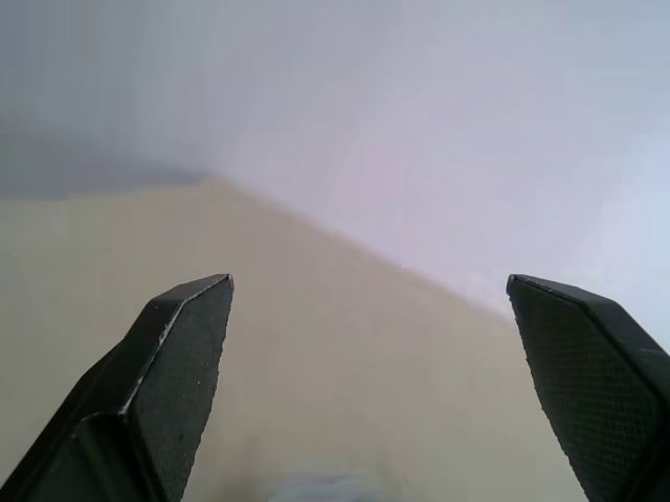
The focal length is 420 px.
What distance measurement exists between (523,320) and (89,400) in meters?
0.09

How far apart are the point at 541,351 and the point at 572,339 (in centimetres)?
1.3

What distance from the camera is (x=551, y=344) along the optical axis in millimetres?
83

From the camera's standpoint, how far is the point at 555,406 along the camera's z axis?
8.1 cm

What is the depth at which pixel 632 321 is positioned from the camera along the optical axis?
7.0cm

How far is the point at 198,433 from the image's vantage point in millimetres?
82

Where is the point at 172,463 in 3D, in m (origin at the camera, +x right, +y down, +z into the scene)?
(-0.027, 0.036, 0.068)

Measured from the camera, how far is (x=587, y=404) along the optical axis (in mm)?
71

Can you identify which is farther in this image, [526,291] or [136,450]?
[526,291]

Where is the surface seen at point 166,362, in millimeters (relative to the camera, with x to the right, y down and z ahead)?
(-27, 18, 66)

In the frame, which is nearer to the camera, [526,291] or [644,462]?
[644,462]

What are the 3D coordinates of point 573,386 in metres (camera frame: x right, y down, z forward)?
(0.044, 0.025, 0.075)

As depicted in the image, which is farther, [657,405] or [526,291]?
[526,291]

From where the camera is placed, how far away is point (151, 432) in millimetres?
61

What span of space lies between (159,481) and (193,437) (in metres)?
0.01

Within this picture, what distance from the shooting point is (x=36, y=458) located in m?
0.05

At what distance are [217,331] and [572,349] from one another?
0.241 ft

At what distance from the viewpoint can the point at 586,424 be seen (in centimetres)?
7.1

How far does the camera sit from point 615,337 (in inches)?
2.58

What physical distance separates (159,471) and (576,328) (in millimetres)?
75
